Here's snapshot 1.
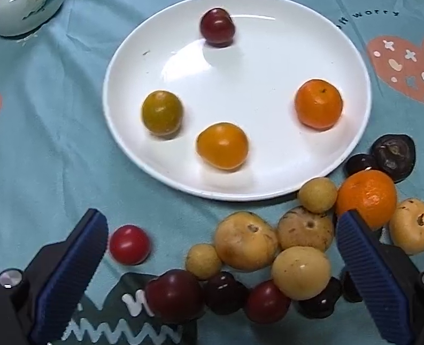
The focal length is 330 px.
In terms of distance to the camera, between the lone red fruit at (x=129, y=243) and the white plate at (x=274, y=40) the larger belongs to the white plate.
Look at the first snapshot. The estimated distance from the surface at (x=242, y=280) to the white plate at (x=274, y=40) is 255 millimeters.
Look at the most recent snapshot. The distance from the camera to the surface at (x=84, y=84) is 334 millimeters.
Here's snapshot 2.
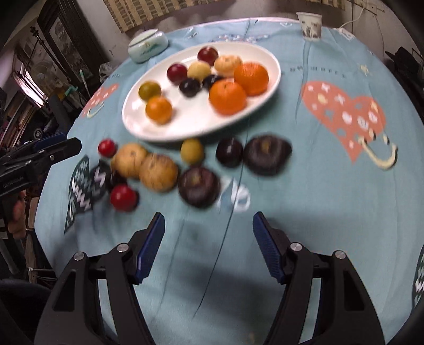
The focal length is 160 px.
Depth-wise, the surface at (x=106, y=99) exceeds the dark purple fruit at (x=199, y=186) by 193 millimeters.
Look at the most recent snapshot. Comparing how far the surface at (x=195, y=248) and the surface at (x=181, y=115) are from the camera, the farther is the surface at (x=181, y=115).
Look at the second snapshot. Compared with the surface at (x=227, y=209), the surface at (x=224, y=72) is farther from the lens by 62 millimeters.
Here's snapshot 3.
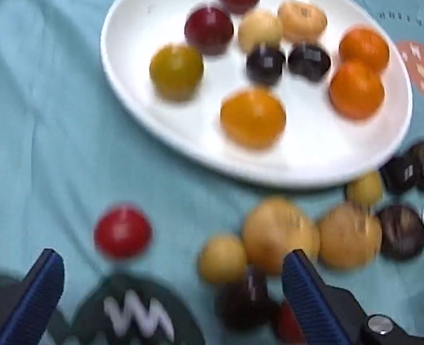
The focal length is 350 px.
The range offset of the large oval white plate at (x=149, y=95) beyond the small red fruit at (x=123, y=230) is 65 millimeters.
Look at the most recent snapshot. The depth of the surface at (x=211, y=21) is 250 millimeters.
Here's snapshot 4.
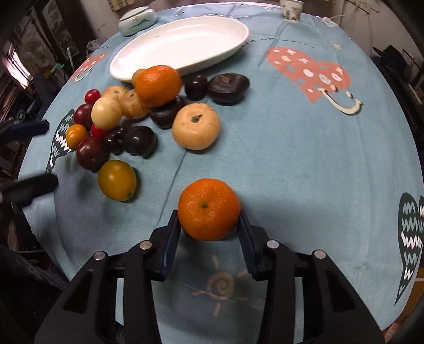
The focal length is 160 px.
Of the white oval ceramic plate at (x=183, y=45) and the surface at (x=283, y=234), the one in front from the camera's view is the surface at (x=283, y=234).
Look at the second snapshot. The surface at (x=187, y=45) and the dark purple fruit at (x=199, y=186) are 438 millimeters apart.
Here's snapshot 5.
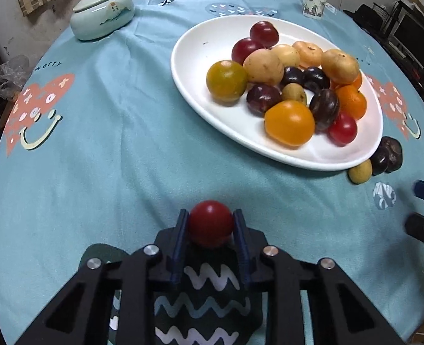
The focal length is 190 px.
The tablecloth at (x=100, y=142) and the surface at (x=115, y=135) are 16 millimeters apart.
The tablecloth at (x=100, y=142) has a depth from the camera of 156 millimeters.
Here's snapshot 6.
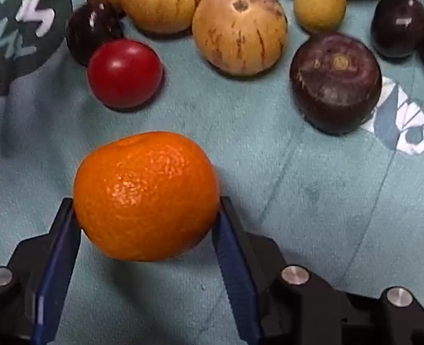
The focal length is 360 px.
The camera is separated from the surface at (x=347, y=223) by 138 millimeters.
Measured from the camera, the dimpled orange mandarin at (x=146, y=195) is 98 millimeters away.
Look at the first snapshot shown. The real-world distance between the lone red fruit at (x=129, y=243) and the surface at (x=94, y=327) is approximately 76 millimeters.
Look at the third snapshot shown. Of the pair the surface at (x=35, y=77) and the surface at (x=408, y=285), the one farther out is the surface at (x=35, y=77).
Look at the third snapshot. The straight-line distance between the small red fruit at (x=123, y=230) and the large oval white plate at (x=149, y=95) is 107 millimeters.
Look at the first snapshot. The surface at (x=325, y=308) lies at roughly 207 millimeters from the camera.
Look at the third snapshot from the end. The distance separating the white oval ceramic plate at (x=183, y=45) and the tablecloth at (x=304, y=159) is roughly 286 millimeters.
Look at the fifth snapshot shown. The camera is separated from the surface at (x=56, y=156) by 148 millimeters.
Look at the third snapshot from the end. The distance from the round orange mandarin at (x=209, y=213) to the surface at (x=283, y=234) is 69 millimeters.
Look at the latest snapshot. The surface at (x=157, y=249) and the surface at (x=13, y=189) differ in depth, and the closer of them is the surface at (x=157, y=249).
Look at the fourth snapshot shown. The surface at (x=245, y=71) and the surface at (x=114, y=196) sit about 218 millimeters from each other.
